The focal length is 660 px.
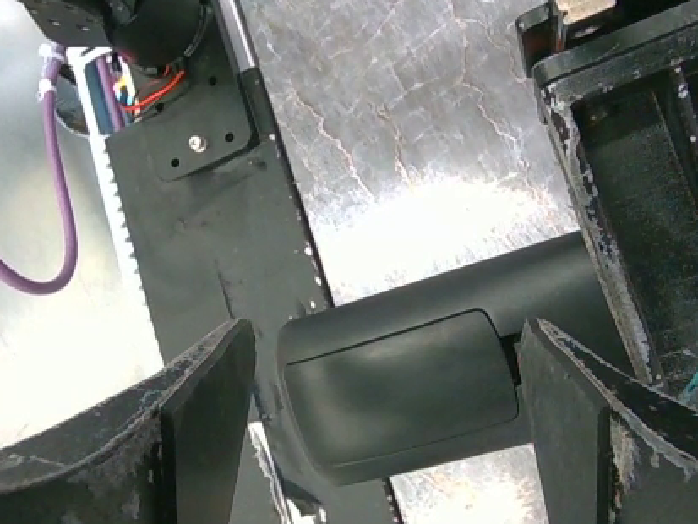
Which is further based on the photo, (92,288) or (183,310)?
(92,288)

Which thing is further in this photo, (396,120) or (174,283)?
(174,283)

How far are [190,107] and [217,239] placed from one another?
0.086 metres

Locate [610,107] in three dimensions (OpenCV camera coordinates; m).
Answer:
(0.052, -0.031, 0.128)

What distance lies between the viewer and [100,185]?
45.0 centimetres

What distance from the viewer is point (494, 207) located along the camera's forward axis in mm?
360

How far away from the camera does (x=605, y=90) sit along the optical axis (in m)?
0.123

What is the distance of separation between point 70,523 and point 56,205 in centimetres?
43.6

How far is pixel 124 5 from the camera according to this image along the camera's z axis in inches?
13.30

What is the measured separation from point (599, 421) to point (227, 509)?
0.074m

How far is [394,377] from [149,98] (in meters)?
0.312

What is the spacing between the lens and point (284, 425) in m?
0.388

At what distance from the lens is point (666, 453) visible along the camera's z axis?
0.239 ft

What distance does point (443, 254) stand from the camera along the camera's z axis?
1.204ft

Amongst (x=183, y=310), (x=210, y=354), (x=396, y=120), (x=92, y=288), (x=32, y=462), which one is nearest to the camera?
(x=32, y=462)

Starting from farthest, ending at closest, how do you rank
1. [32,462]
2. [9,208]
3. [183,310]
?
[9,208]
[183,310]
[32,462]

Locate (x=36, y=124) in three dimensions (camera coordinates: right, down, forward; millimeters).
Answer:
(-219, -97, 476)

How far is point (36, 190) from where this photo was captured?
1.542ft

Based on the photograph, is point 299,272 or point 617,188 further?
point 299,272

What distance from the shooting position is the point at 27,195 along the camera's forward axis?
0.472 metres

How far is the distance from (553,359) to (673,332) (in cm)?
3.4

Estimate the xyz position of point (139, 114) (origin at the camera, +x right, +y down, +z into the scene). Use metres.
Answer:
(-0.135, -0.096, 0.435)
